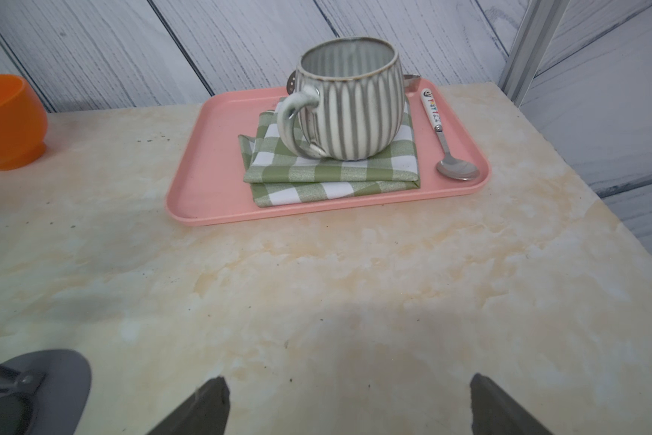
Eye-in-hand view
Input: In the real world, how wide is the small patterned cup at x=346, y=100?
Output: About 0.09 m
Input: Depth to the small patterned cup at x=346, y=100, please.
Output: About 0.19 m
